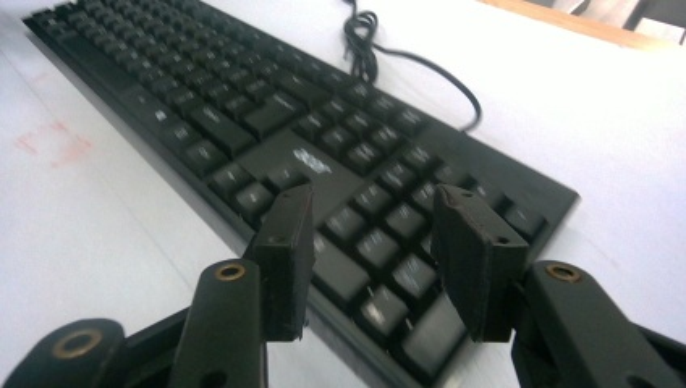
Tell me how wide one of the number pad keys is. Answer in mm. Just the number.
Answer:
14
